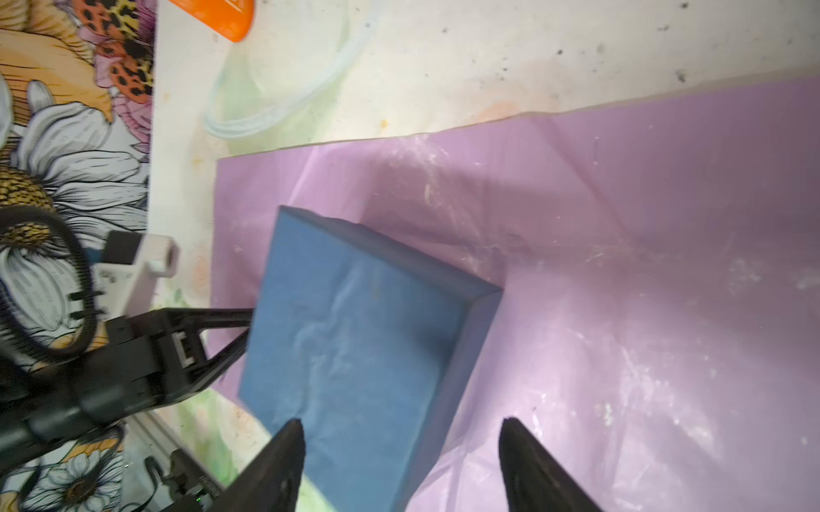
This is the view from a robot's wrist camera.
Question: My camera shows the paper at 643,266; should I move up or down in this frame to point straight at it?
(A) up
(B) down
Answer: A

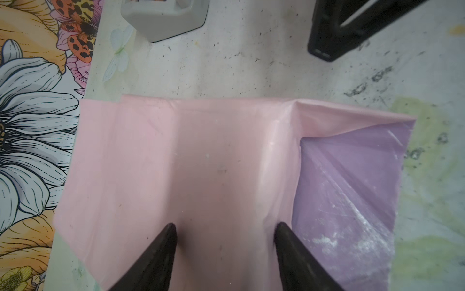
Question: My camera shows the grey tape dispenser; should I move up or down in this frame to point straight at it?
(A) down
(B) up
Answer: B

